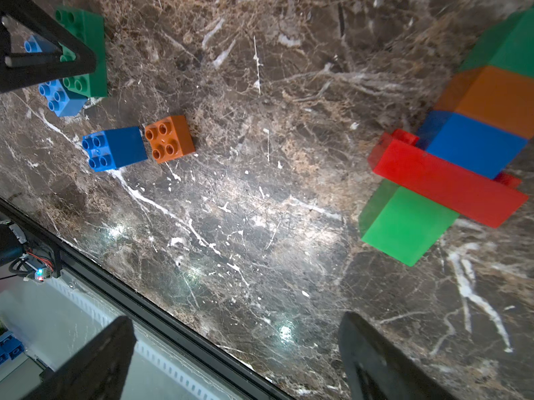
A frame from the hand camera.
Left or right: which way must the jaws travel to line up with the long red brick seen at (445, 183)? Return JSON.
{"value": "right"}

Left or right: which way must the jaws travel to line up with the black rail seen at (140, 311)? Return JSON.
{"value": "left"}

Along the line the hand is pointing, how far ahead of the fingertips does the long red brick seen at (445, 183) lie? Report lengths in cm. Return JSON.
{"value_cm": 4.6}

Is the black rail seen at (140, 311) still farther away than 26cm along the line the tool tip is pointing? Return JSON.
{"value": false}

